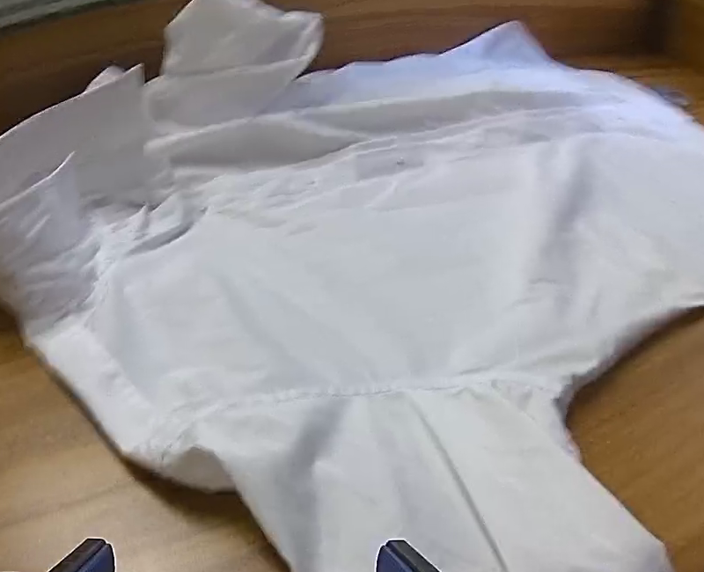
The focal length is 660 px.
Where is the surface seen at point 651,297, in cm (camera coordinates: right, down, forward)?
(20.2, 0.2, 41.3)

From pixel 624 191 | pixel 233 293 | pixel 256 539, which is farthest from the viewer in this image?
pixel 624 191

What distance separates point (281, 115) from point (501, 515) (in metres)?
0.353

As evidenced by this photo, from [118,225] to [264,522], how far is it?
10.29 inches

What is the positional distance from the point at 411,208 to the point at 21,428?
298 mm

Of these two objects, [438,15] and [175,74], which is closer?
[175,74]

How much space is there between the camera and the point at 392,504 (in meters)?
0.278

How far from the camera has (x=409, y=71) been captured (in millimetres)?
653

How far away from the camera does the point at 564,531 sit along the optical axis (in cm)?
26.0

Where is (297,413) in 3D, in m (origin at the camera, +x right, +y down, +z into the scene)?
(-0.025, 0.059, 0.302)

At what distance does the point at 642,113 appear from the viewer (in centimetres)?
65.8

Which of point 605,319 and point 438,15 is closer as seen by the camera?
point 605,319

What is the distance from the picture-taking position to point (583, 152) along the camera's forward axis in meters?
0.569

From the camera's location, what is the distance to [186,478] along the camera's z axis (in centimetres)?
27.6

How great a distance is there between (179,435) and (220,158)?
269 mm

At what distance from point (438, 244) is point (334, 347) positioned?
11.9 centimetres

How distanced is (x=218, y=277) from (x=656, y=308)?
0.928 feet

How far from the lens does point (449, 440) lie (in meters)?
0.304

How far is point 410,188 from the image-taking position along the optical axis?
48.9 cm

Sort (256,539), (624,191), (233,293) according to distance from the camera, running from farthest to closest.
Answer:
1. (624,191)
2. (233,293)
3. (256,539)

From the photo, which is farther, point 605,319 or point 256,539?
point 605,319

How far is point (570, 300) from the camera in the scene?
404 mm

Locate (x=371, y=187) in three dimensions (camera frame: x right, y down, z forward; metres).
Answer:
(0.015, -0.073, 0.487)
